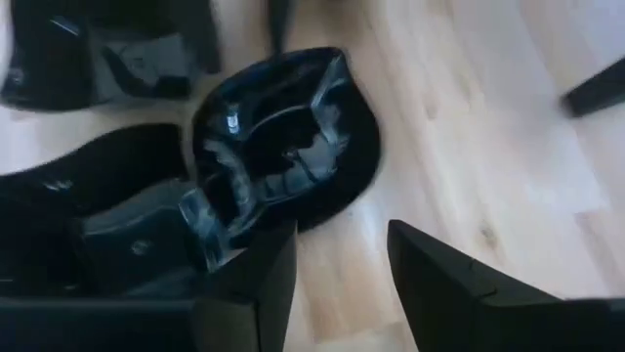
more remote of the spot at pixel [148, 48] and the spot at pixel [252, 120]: The spot at pixel [148, 48]
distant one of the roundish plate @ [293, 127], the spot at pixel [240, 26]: The spot at pixel [240, 26]
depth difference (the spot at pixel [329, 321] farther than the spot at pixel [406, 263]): 7 centimeters
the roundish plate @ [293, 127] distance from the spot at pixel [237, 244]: 6 centimeters
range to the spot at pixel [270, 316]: 7 centimeters
